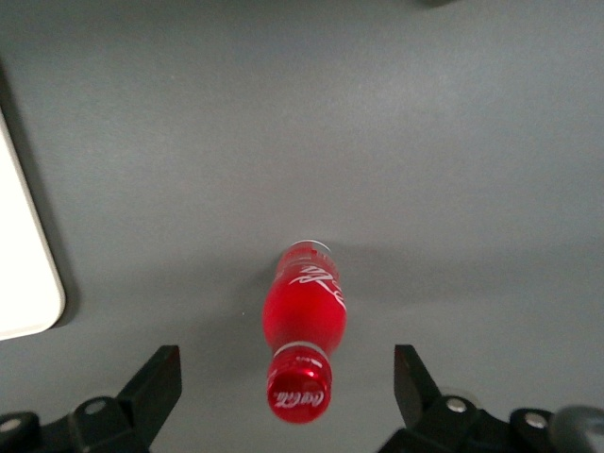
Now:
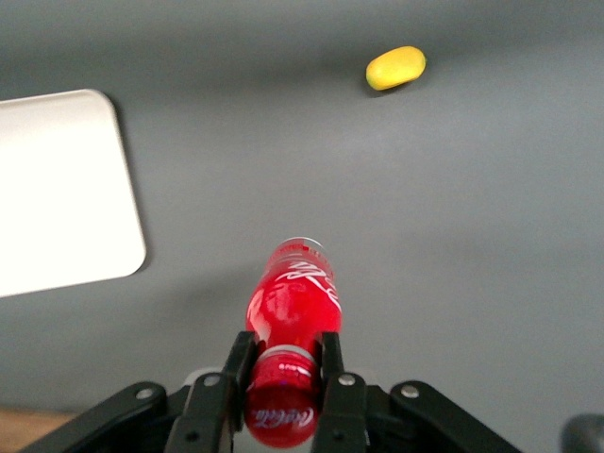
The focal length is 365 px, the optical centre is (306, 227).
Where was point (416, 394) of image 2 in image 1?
on the gripper
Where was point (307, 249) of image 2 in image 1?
moved
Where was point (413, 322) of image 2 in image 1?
[512, 393]
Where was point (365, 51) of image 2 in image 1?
out of view
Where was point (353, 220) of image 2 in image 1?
[402, 226]
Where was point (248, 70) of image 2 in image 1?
out of view
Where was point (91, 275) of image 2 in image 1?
out of view
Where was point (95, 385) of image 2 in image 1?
out of view
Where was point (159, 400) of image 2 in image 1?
on the gripper
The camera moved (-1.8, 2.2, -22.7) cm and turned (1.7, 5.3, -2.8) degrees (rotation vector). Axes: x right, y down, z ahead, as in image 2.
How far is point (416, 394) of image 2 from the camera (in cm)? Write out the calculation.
Same point in image 1: it moves with the camera, so can't triangulate
Depth by eye ≈ 9.8 cm
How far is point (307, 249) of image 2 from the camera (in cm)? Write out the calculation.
Same point in image 1: it moved, so can't triangulate
Depth by eye ≈ 25.0 cm
